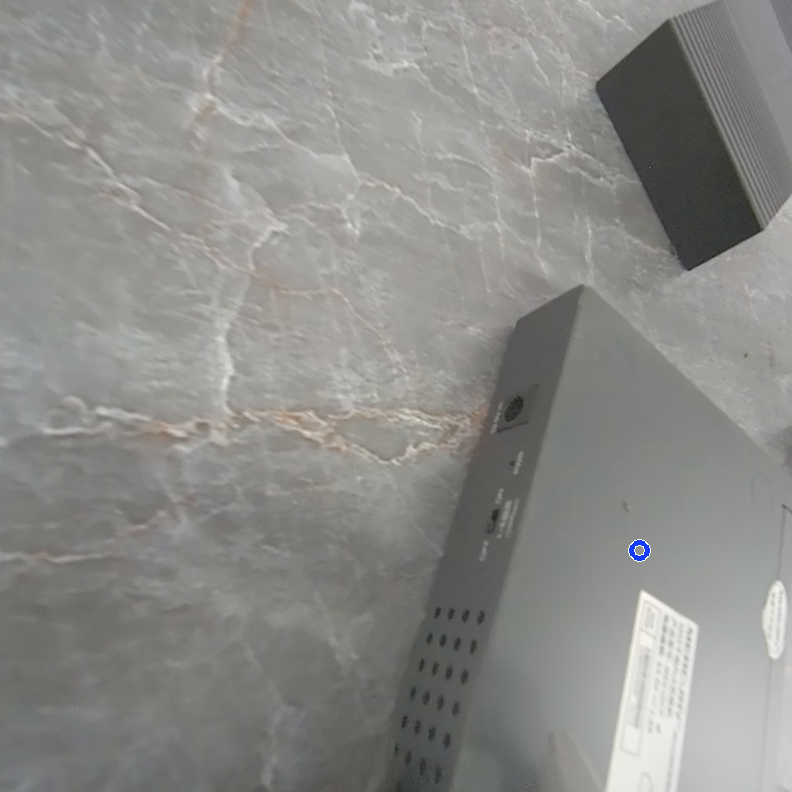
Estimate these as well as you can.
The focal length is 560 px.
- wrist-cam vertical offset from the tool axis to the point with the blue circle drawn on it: 18 millimeters up
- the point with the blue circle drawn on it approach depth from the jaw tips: 35 millimeters
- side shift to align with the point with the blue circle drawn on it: 40 millimeters to the right
